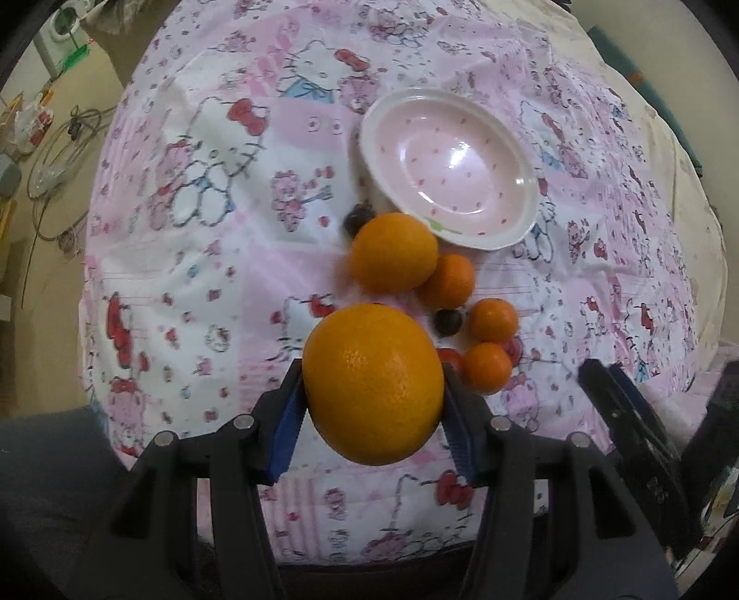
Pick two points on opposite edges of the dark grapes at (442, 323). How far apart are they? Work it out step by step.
True size ≈ 2.6 cm
Edges: (431, 323), (462, 323)
Size in pixels = 462 - 431 = 31 px
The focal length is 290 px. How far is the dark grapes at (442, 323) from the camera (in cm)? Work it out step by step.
Depth = focal length · true size / size in pixels = 290 · 2.6 / 31 = 24.3 cm
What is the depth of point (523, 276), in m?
0.258
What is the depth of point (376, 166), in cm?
22.6
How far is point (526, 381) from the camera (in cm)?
23.0
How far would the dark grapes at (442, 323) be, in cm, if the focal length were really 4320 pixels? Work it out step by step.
Depth = focal length · true size / size in pixels = 4320 · 2.6 / 31 = 362.3 cm
